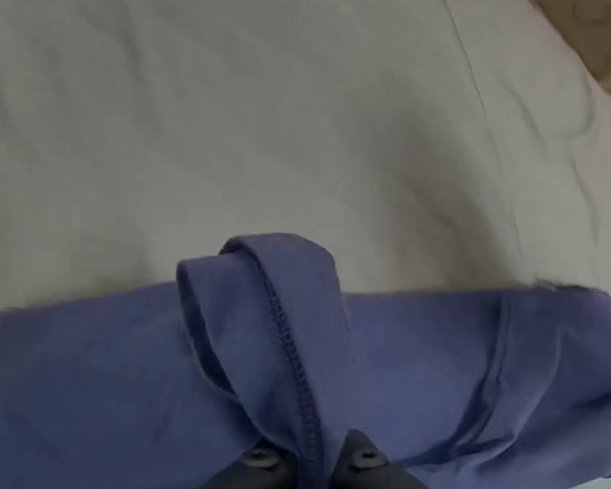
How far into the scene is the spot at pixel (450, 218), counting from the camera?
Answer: 314 mm
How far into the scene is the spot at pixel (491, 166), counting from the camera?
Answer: 365 mm
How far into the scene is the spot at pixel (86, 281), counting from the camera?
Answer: 207 mm
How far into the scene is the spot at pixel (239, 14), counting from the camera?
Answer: 352 mm
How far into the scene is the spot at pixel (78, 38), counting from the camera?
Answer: 281 mm
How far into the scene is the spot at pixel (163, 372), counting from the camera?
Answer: 186 mm
